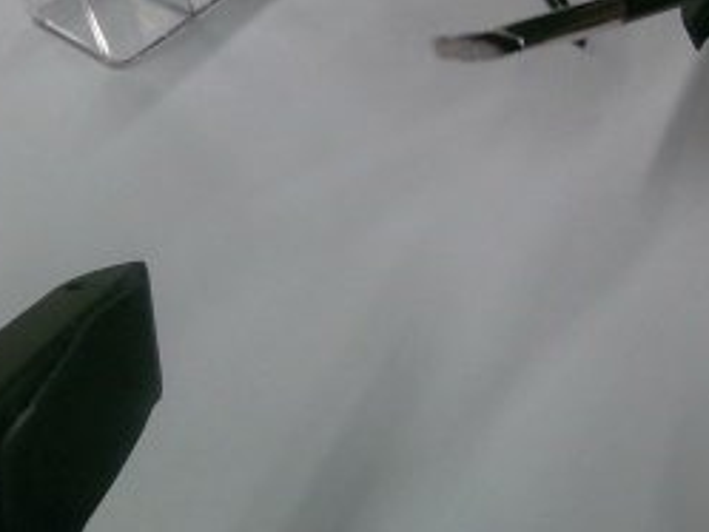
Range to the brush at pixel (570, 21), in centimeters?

12.7 centimeters

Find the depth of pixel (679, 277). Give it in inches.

8.1 inches

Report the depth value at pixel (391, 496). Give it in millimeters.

169 millimeters

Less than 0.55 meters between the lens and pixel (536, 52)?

Yes

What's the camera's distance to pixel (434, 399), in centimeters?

18.3 centimeters

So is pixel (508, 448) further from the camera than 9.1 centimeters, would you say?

Yes

